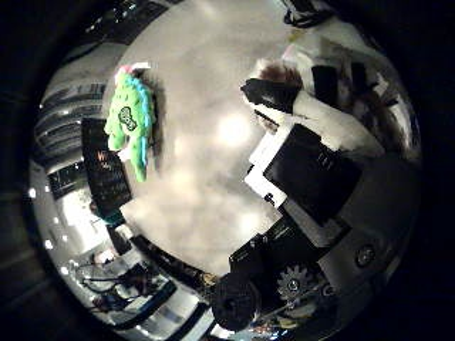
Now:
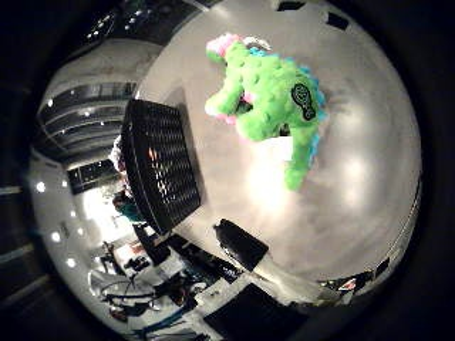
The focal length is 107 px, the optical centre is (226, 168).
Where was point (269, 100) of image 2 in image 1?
[112, 124]
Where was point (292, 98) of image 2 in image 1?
[119, 119]
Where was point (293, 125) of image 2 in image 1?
[129, 135]
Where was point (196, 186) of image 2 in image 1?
[127, 182]
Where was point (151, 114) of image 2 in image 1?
[94, 129]
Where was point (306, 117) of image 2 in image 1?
[129, 129]
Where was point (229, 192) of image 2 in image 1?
[138, 185]
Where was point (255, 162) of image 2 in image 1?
hidden
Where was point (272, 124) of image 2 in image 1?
[117, 138]
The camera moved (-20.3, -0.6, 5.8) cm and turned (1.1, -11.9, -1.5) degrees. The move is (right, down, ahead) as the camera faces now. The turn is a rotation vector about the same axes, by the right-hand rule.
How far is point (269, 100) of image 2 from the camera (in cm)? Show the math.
Match in image 1: (112, 124)
Lens distortion: too large to triangulate
Estimated depth ≈ 9.2 cm
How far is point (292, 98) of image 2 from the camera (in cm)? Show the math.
Match in image 1: (119, 119)
Lens distortion: too large to triangulate
Estimated depth ≈ 8.4 cm
